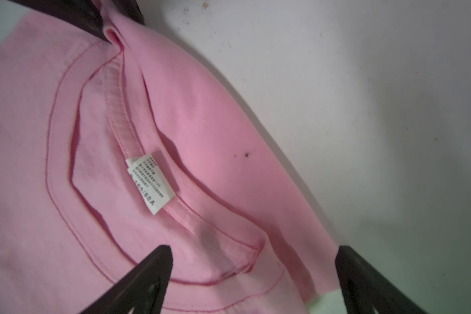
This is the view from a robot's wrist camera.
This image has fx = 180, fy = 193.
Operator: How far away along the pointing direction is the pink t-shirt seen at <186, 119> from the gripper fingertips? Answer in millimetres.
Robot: approx. 52 millimetres
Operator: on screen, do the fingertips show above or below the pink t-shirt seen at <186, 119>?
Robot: below
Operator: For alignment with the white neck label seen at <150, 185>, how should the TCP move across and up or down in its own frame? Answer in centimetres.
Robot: 6.3 centimetres to the left, 2.1 centimetres up
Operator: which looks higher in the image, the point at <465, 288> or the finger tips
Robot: the finger tips
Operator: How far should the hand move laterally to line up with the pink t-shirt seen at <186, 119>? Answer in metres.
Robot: 0.042 metres to the left
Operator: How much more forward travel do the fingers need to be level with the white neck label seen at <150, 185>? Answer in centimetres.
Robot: approx. 2.9 centimetres
